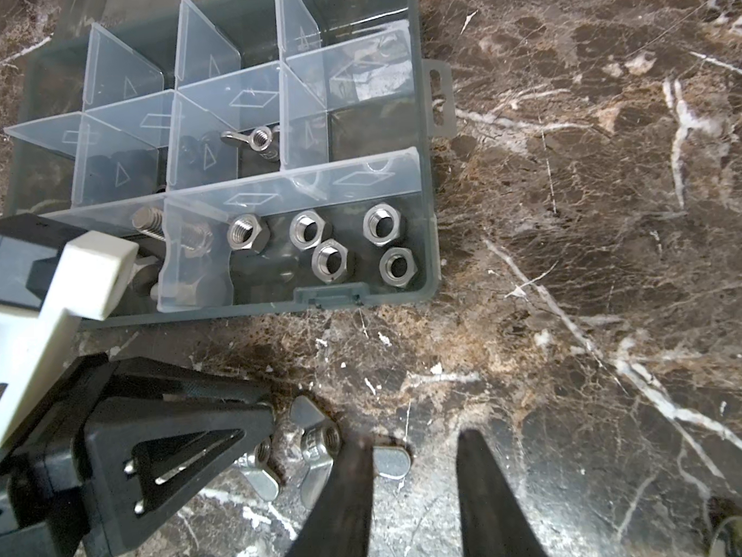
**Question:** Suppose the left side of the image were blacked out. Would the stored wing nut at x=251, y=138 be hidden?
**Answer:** yes

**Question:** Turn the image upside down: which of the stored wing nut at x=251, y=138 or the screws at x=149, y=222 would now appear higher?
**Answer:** the screws

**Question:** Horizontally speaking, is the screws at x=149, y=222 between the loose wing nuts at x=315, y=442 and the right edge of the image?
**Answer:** no

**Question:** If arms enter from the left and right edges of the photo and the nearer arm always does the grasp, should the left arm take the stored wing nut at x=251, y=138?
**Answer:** yes

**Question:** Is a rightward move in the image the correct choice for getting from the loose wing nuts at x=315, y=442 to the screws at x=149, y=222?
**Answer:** no

